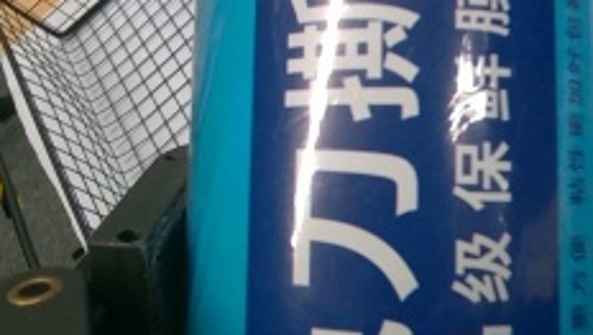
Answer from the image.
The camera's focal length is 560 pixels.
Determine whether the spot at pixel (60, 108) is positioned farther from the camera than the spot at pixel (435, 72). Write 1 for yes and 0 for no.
1
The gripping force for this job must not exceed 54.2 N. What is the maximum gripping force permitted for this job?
54.2 N.
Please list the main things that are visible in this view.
A package with Chinese text, wire mesh, and dark gripper parts.
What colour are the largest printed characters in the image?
The largest printed characters are white.
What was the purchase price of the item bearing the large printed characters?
The photo cannot show its price.
